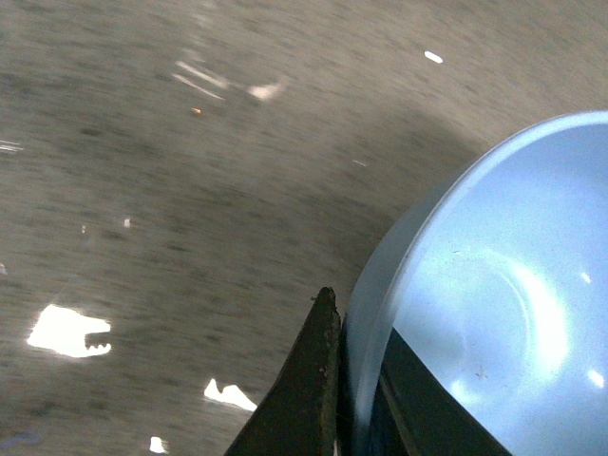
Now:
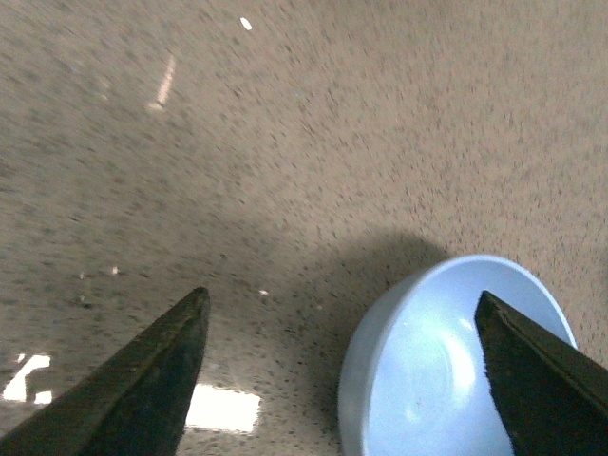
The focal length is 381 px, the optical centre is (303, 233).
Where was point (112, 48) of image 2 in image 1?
out of view
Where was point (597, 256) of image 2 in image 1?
out of view
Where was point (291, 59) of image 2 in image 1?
out of view
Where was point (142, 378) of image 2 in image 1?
on the gripper
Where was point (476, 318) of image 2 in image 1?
on the gripper
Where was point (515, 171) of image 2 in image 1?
hidden
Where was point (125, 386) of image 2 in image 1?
on the gripper
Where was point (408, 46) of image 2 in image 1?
out of view
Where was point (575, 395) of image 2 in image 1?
on the gripper
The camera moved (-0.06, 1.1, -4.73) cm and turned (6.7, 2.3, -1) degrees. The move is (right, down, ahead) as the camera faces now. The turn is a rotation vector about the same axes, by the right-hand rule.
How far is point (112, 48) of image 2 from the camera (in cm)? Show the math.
Same point in image 1: out of view, so can't triangulate
Depth ≈ 17.9 cm
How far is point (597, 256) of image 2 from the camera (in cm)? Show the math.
Same point in image 1: out of view, so can't triangulate
Depth ≈ 32.5 cm
